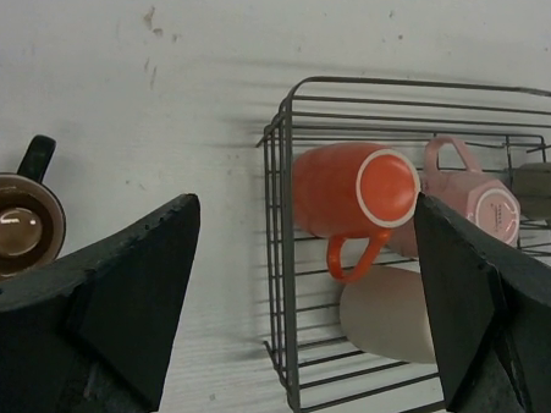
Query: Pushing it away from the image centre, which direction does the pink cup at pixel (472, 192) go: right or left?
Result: Right
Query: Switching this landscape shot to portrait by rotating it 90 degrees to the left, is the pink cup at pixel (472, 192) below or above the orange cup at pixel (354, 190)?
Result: Above
